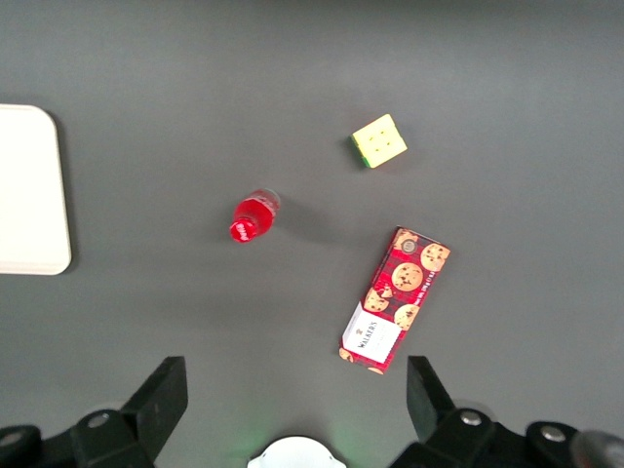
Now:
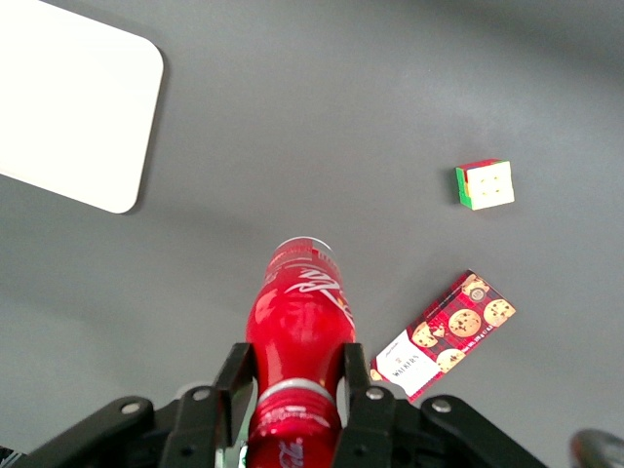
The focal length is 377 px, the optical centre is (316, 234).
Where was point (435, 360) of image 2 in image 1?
[393, 321]
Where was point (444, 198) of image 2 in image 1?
[351, 166]
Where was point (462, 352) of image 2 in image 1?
[415, 305]
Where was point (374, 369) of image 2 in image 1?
[342, 347]
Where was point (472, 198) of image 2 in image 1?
[367, 157]
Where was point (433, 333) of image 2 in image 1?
[382, 296]
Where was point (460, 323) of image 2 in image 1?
[403, 278]
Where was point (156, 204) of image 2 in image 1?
[91, 253]
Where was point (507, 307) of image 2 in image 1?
[441, 249]
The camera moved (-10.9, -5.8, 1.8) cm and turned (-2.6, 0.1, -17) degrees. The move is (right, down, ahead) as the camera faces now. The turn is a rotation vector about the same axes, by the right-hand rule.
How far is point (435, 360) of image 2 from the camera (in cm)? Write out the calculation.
In image 1: (393, 321)
Lens distortion: small
Without the rotation = (393, 321) rotated by (2.6, -0.1, 17) degrees = (366, 322)
Disparity in x = 366 - 435 = -69 px
Pixels from centre = 366 - 316 = 50 px
Depth = (focal length × move right - pixels from centre × move ahead) / disparity = (377 × (-10.9) - 50 × 1.8) / (-69) = (-4109.3 - 90) / (-69) = -4199.3 / (-69) = 60.9 cm
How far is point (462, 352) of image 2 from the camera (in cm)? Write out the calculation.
In image 1: (415, 305)
Lens distortion: small
Without the rotation = (415, 305) rotated by (2.6, -0.1, 17) degrees = (391, 313)
Disparity in x = 391 - 462 = -71 px
Pixels from centre = 391 - 316 = 75 px
Depth = (focal length × move right - pixels from centre × move ahead) / disparity = (377 × (-10.9) - 75 × 1.8) / (-71) = (-4109.3 - 135) / (-71) = -4244.3 / (-71) = 59.8 cm
